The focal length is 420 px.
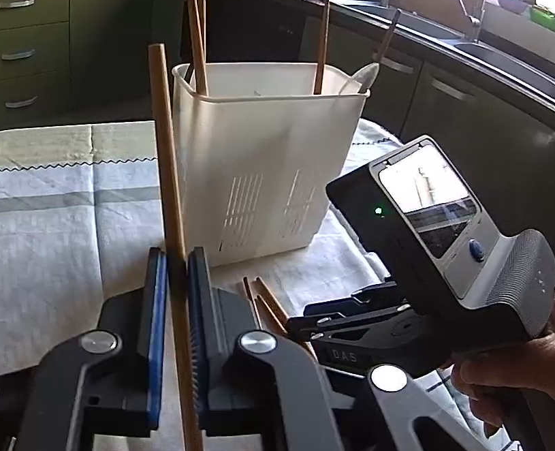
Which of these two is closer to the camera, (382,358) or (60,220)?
(382,358)

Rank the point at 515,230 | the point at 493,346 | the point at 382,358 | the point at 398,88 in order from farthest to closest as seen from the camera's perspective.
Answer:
the point at 398,88
the point at 515,230
the point at 382,358
the point at 493,346

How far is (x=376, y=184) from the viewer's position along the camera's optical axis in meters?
0.196

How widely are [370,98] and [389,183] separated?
3.239 ft

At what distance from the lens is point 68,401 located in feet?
0.202

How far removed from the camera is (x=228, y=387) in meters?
0.078

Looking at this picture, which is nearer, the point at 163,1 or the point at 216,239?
the point at 216,239

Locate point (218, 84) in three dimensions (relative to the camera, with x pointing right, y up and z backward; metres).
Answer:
(-0.042, 0.105, -0.299)

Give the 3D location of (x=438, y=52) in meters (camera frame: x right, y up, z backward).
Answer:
(0.416, 0.395, -0.919)

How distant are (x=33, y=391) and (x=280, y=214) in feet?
0.950

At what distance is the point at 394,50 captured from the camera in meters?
0.997

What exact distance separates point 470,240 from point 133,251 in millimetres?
263

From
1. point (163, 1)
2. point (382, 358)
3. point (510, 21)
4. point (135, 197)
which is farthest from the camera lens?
point (163, 1)

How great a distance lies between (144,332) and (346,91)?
0.281 m

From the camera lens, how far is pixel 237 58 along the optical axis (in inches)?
55.16

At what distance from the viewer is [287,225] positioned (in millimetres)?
360

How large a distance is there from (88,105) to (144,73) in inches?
12.71

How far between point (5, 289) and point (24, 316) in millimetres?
33

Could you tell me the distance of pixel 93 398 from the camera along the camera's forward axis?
0.226ft

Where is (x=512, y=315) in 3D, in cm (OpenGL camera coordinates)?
(10.6, -4.3, -16.2)

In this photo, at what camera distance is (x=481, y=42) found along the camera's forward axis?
120.5 centimetres

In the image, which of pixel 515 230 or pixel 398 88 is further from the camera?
pixel 398 88

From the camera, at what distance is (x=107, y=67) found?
5.545ft
